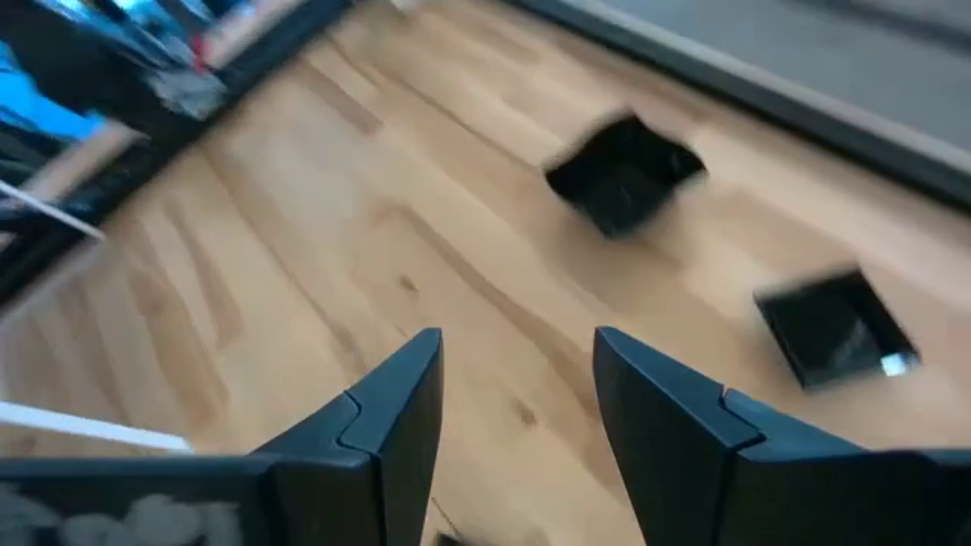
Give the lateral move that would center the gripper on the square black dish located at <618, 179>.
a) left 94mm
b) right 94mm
b
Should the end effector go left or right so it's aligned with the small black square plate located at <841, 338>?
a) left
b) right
b
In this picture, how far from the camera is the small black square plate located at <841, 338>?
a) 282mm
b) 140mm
a
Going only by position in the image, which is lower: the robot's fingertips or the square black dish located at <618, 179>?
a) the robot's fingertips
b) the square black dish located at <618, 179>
a
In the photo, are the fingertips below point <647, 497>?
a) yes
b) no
b
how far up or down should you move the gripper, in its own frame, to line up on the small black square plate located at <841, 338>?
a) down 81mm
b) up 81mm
a
